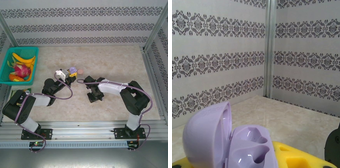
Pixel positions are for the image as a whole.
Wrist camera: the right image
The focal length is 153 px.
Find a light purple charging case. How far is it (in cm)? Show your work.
Pixel: (247, 155)
Opposite edges: (183, 143), (272, 143)
Span in the image = 272 - 183 = 89 px
Actual span ~ 3.9 cm
Distance from the camera = focal length * actual span / span in the image = 153 * 3.9 / 89 = 6.7 cm
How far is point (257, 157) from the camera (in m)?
0.069
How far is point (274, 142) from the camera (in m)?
0.084
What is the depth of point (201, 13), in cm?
51.2
